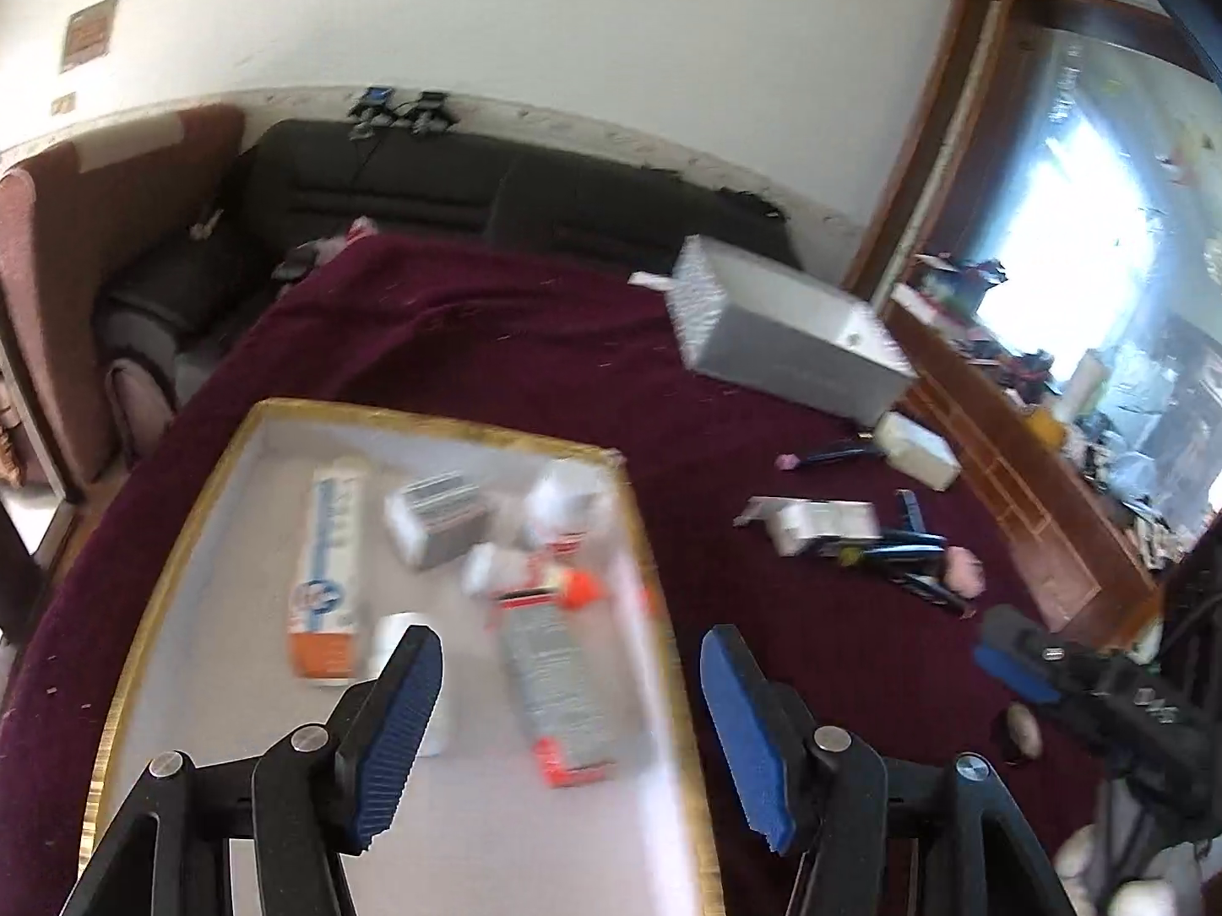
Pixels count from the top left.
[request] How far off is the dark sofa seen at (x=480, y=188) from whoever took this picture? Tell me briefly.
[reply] 1249 mm or so.
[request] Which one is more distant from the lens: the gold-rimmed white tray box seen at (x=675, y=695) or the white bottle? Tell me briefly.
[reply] The white bottle is deeper.
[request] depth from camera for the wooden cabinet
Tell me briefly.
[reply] 852 mm or so.
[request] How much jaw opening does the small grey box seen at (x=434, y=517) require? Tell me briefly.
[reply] roughly 53 mm
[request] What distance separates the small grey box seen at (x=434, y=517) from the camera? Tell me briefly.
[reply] Its depth is about 250 mm.
